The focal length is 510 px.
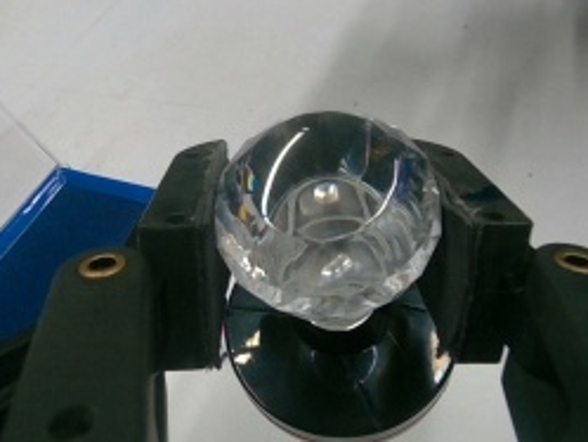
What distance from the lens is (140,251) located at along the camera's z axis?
7.9 cm

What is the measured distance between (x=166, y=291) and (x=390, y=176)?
0.135 ft

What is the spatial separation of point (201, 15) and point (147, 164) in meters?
0.153

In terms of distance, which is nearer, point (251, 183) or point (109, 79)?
point (251, 183)

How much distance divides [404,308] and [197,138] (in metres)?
0.202

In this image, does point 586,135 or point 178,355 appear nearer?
point 178,355

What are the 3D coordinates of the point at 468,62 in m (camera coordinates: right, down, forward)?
(0.101, -0.091, 0.295)

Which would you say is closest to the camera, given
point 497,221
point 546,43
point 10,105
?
point 497,221

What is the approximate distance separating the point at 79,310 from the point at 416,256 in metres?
0.051

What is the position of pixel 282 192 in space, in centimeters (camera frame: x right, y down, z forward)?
(-0.2, -0.5, 8.5)

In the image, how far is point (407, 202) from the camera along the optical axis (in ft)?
0.278

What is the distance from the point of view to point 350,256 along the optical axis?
0.081 metres

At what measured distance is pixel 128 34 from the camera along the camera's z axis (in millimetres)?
360

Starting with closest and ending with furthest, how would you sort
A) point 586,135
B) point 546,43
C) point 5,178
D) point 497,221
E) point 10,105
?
point 497,221, point 586,135, point 5,178, point 546,43, point 10,105

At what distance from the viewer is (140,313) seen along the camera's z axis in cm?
6.6

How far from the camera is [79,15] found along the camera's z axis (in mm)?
387

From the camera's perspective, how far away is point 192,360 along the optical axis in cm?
8.5

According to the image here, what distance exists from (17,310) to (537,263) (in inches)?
7.65

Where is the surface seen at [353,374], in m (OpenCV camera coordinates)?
(0.011, 0.029, 0.097)

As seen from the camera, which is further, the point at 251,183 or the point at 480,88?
the point at 480,88

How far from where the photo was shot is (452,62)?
296mm

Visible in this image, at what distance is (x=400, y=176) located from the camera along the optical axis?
0.281ft
